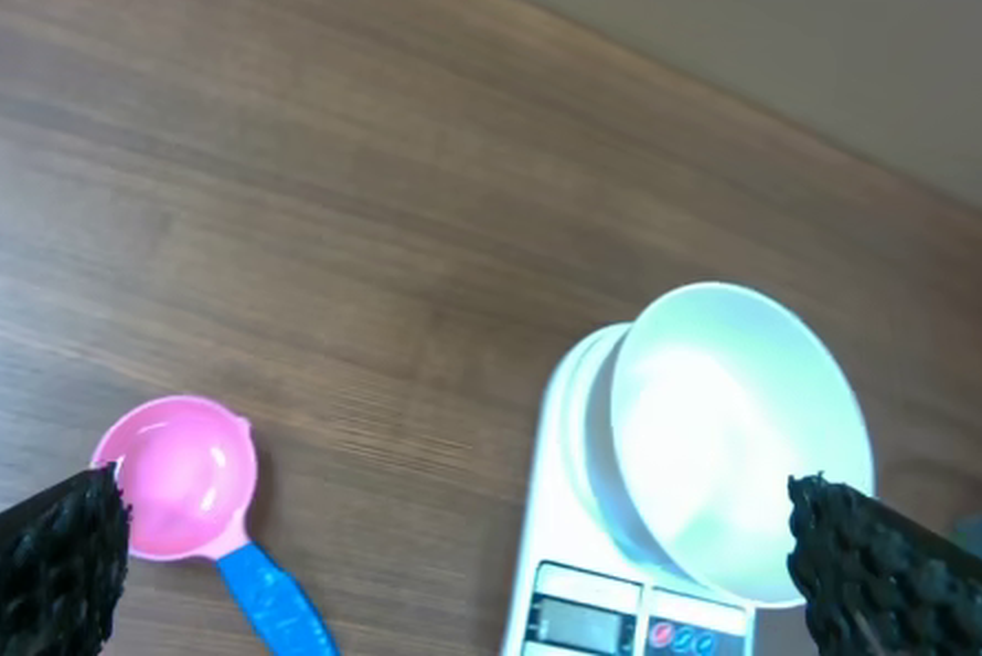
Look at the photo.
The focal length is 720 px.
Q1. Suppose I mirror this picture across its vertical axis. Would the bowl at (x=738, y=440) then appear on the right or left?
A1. left

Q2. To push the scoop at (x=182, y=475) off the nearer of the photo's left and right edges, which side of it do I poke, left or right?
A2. right

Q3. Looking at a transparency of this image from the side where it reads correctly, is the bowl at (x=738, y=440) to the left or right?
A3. right

